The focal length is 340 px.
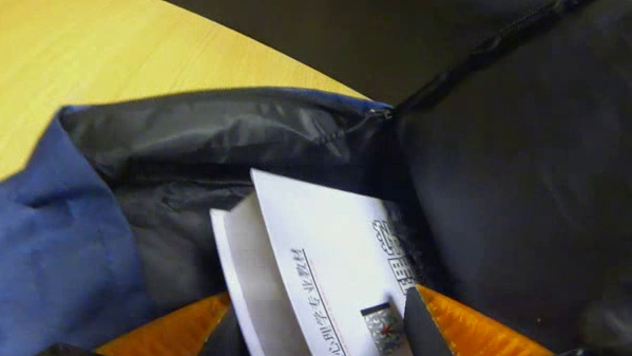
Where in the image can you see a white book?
(332, 325)

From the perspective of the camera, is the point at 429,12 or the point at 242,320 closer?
the point at 242,320

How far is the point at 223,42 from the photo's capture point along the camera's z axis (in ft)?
1.119

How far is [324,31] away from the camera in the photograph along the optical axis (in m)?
0.356

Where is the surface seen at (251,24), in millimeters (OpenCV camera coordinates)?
(-79, -204, 353)

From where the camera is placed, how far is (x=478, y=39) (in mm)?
335

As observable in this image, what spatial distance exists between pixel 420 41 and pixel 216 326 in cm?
38.3

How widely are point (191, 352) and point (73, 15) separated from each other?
33.5cm

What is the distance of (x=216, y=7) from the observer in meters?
0.331

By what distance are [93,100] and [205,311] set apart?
193 millimetres

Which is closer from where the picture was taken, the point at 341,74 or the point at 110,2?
the point at 110,2

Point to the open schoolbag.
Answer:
[607, 178]

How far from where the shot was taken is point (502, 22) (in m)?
0.307

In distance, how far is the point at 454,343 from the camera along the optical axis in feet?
0.316

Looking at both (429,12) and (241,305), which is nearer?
(241,305)

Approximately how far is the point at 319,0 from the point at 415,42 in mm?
128

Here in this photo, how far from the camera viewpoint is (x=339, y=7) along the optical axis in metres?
0.326

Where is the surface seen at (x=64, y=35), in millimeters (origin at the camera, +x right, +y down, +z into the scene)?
(-226, -138, 207)

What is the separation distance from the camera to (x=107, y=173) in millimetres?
136
